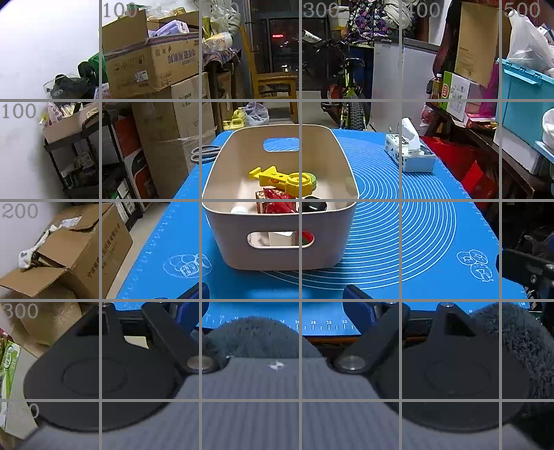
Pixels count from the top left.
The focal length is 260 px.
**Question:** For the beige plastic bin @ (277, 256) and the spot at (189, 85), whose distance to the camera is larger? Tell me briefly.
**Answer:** The spot at (189, 85) is the more distant one.

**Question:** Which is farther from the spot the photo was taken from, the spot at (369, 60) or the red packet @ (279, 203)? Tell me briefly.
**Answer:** That's the spot at (369, 60).

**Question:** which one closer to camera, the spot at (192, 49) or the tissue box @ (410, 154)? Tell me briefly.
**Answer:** Closer: the tissue box @ (410, 154)

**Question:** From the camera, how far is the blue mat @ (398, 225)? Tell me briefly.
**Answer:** That's 433 mm.

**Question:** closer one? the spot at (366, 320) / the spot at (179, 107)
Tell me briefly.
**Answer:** Going with the spot at (366, 320).

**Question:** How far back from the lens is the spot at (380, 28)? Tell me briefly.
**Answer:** Estimated at 1577 mm.

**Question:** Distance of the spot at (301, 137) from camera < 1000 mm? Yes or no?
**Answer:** yes

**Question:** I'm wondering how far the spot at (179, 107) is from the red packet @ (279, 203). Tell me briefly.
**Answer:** approx 914 mm

